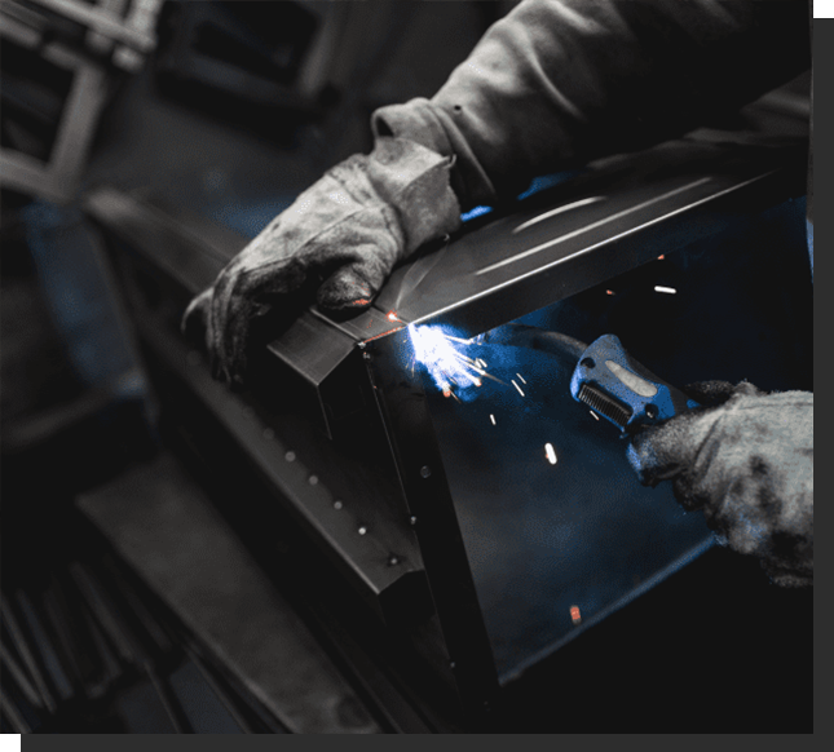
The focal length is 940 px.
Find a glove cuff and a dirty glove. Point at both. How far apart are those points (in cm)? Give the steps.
Glove cuff: pixel (414, 189), depth ≈ 78.4 cm
Dirty glove: pixel (330, 246), depth ≈ 74.4 cm
Difference in the image plane ≈ 8.5 cm
Depth difference = 78.4 - 74.4 = 4.0 cm
Distance = sqrt(difference in the image plane^2 + depth difference^2) = sqrt(8.5^2 + 4.0^2) = 9.4 cm
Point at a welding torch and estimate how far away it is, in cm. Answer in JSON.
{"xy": [605, 376], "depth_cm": 68.1}
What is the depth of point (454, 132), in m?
0.837
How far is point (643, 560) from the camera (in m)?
0.836
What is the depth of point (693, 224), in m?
0.749
